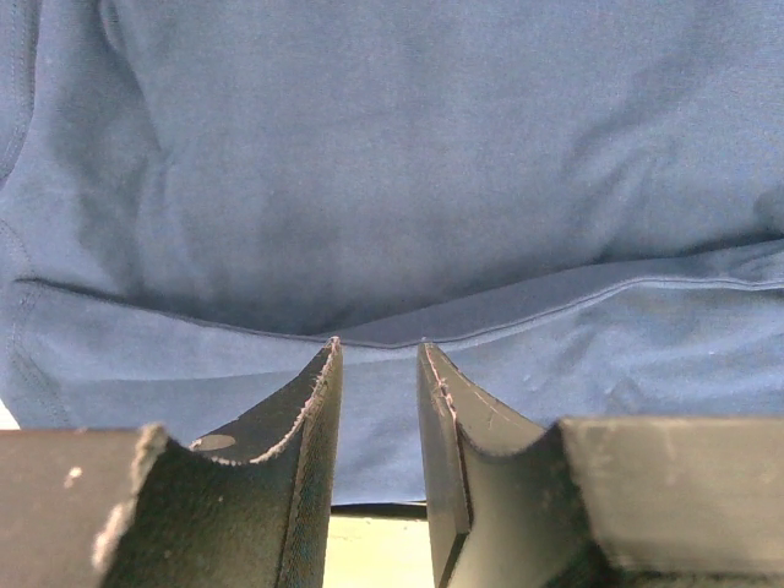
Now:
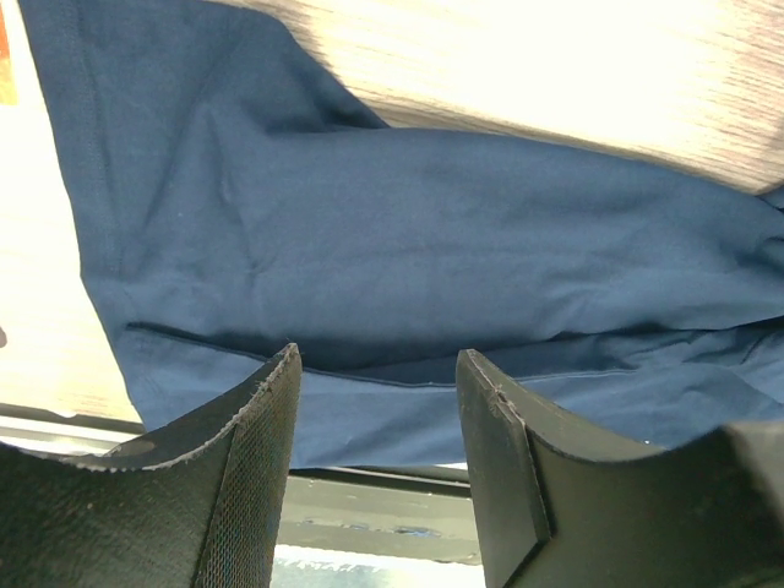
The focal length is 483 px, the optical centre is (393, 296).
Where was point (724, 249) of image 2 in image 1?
out of view
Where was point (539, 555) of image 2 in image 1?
on the gripper
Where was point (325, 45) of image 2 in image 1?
out of view
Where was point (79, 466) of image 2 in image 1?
on the gripper
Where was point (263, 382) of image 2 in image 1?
on the gripper
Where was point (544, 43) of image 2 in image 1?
out of view
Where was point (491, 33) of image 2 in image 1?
out of view
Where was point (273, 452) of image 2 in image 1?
on the gripper
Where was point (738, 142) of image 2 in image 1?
out of view
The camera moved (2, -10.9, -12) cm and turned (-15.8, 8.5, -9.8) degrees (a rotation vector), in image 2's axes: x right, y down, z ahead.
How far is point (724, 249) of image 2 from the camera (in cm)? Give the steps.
Match in image 1: out of view, so can't triangulate
Estimated depth ≈ 27.2 cm
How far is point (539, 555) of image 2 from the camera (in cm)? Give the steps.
Match in image 1: it moves with the camera, so can't triangulate
Estimated depth ≈ 7.4 cm
